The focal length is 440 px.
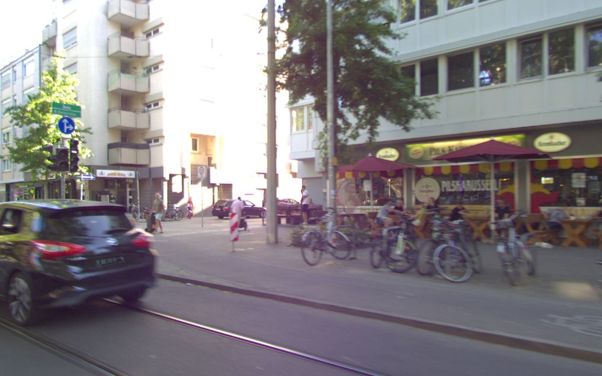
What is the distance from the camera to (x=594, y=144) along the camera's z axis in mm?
13962

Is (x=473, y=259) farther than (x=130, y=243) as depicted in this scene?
Yes

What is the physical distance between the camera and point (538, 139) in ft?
48.5

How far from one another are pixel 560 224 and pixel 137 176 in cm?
2676

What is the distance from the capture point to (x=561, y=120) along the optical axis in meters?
13.5

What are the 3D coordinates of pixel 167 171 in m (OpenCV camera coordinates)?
(-9.84, -1.16, 31.21)

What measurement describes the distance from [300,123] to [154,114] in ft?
45.5

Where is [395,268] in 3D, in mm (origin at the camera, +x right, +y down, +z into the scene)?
(1783, 1506, 8575)

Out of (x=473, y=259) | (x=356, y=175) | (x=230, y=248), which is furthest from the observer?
(x=356, y=175)

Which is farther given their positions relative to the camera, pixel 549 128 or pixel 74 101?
pixel 74 101

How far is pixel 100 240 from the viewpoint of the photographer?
4.53m

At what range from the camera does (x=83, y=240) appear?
175 inches

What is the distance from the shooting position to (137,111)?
33.0 m

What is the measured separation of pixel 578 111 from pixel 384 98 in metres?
5.39

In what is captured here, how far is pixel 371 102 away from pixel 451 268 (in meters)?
7.29

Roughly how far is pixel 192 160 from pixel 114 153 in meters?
6.43

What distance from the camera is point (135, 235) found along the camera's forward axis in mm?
4789

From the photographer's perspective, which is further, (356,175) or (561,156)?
(356,175)

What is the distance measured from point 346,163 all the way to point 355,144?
1462mm

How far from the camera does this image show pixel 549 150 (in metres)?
14.5

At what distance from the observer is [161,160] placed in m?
31.0

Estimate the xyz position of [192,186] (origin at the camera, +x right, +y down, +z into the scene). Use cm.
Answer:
(-851, -9, 3323)

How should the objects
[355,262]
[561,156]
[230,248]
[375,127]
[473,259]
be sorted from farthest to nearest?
1. [375,127]
2. [561,156]
3. [230,248]
4. [355,262]
5. [473,259]
